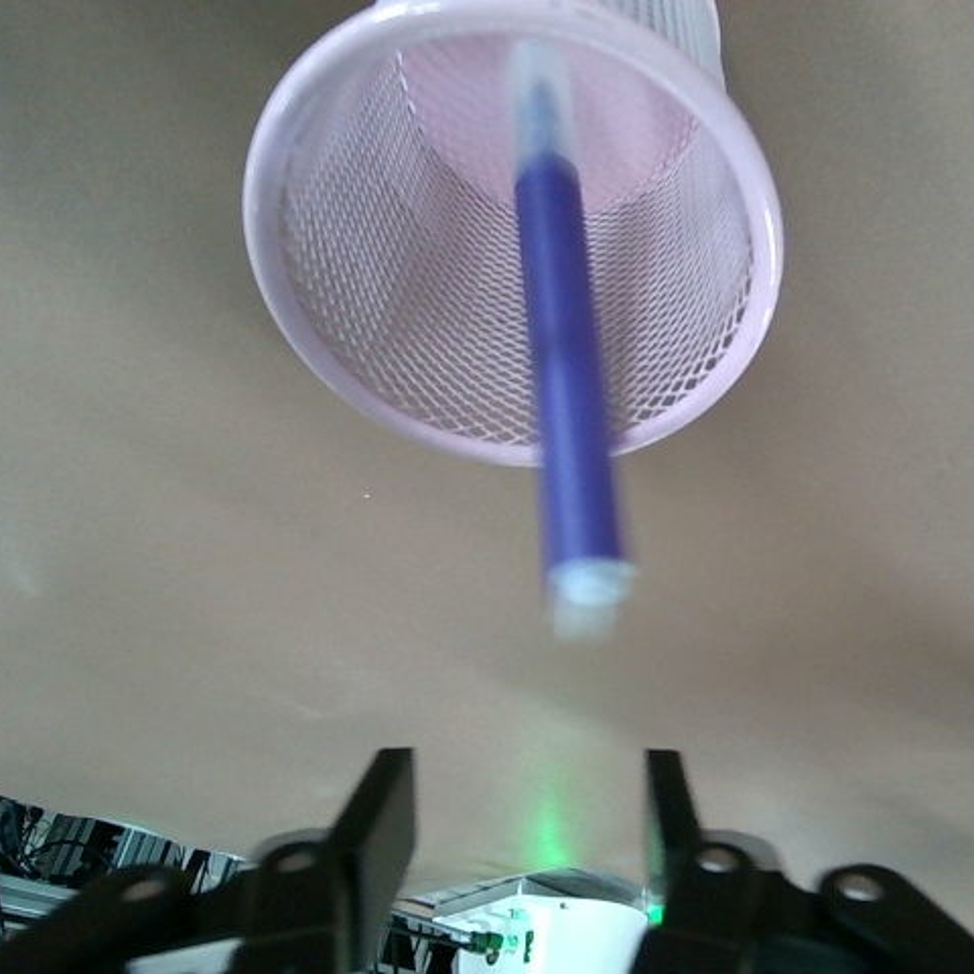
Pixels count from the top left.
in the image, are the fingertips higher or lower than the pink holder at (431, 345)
lower
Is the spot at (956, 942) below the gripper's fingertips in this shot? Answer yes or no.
yes
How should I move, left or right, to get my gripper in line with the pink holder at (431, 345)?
left
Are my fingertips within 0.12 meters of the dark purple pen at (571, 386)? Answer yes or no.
yes
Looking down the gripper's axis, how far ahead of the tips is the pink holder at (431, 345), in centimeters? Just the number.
1.7
